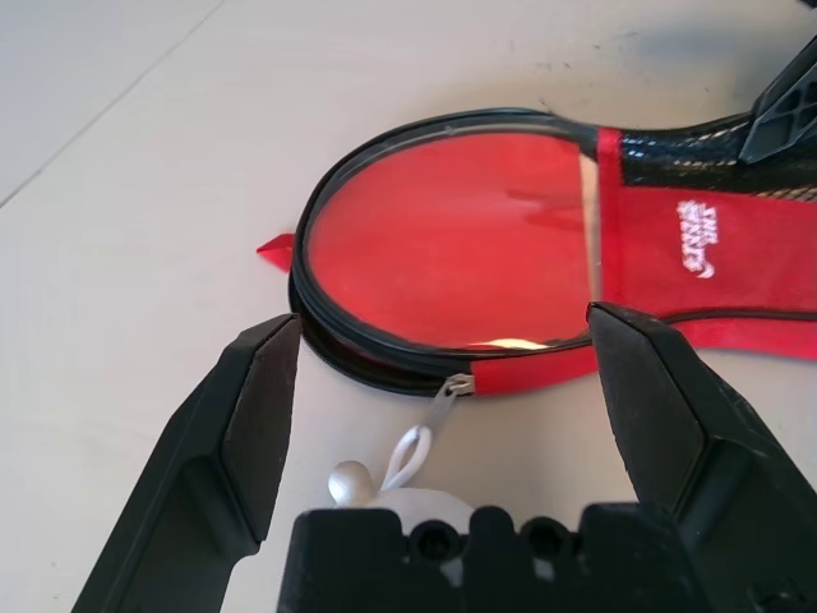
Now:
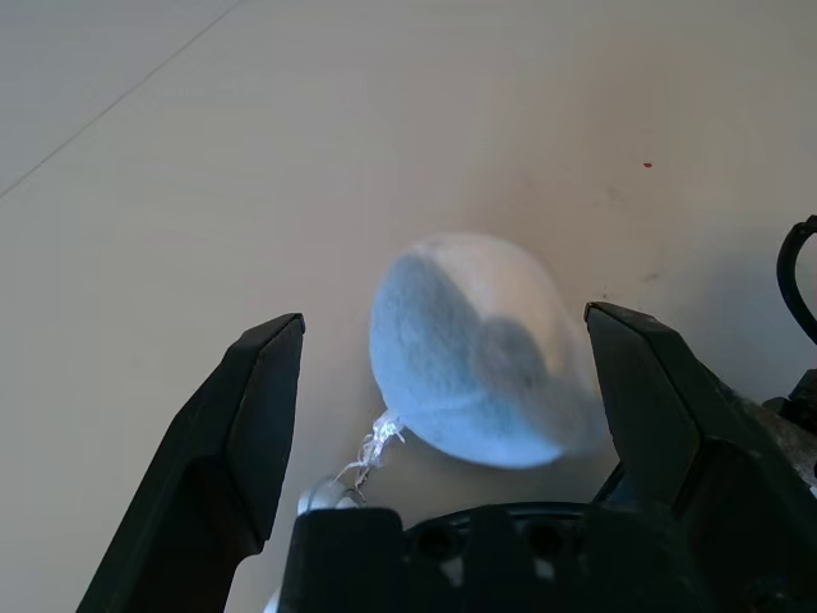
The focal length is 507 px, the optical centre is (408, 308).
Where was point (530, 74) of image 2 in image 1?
out of view
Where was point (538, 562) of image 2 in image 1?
on the gripper
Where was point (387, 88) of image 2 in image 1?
out of view
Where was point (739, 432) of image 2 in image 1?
on the gripper
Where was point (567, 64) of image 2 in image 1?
out of view
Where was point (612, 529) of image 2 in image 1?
on the gripper
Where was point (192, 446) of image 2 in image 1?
on the gripper
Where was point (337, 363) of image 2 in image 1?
[428, 96]
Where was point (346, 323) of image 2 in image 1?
[432, 77]
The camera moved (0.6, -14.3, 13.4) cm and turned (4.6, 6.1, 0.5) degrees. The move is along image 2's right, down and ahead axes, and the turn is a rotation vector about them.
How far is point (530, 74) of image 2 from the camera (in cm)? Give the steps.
Same point in image 1: out of view, so can't triangulate
Depth by eye ~ 35.8 cm
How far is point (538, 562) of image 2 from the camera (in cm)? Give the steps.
Same point in image 1: it moves with the camera, so can't triangulate
Depth by eye ~ 5.8 cm
